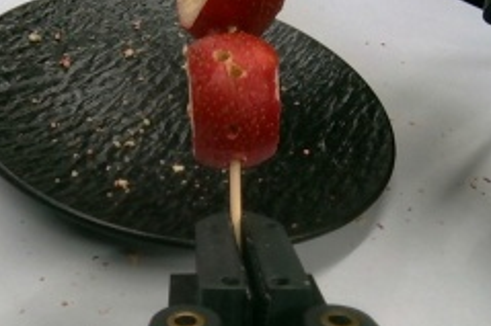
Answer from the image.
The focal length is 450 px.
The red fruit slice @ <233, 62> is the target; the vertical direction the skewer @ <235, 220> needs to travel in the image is up.
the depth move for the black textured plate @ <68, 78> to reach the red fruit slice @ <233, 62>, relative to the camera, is closer
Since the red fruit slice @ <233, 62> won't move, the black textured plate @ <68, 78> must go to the right in the image to meet it.
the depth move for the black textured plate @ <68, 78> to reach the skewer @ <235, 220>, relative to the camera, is closer
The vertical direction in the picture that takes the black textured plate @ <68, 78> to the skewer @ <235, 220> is down.
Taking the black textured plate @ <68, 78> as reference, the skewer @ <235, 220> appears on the right side in the photo.
